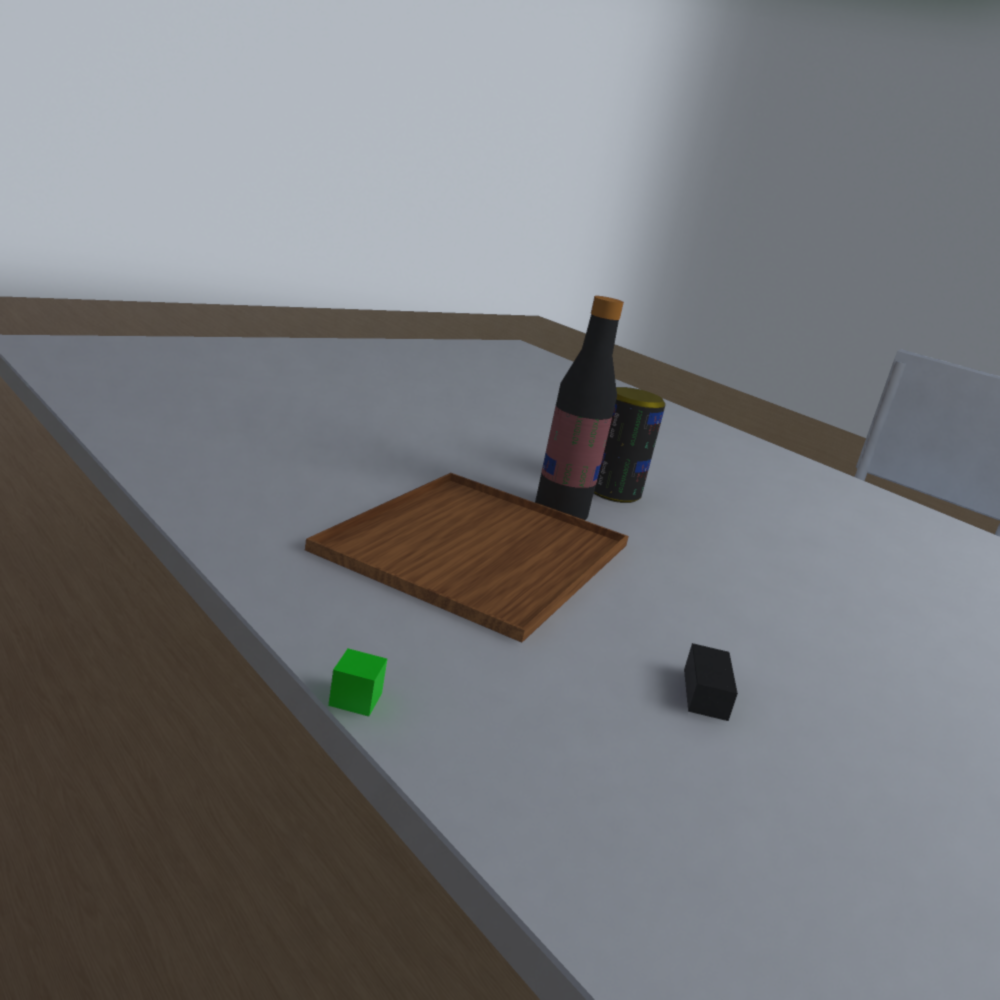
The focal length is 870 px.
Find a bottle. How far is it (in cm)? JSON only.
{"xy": [582, 417], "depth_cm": 87.9}
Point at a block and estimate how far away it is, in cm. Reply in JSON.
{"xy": [710, 682], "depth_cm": 62.2}
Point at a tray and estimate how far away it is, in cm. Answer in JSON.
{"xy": [473, 552], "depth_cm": 80.2}
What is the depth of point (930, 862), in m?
0.524
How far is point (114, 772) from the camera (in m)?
1.557
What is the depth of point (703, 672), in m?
0.634
